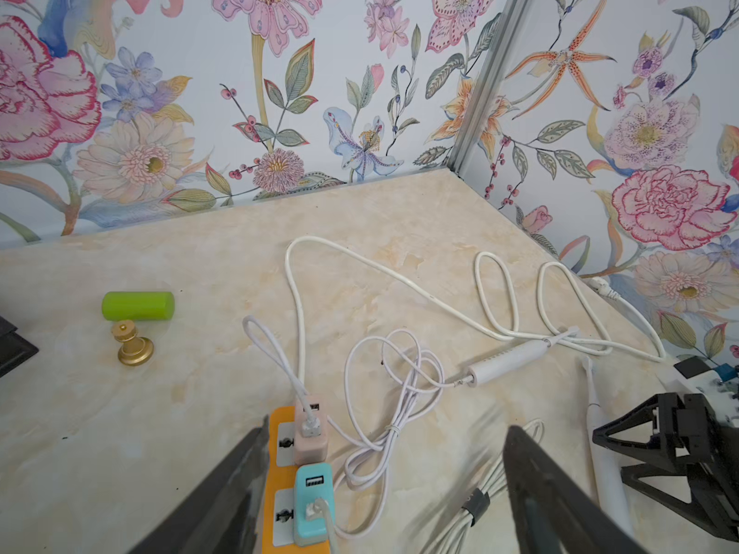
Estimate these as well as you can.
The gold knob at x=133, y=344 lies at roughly 0.322 m from the camera.
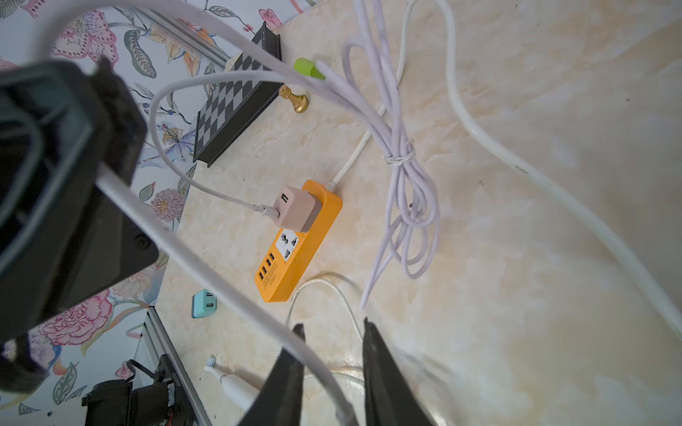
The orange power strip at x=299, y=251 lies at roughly 0.294 m from the camera.
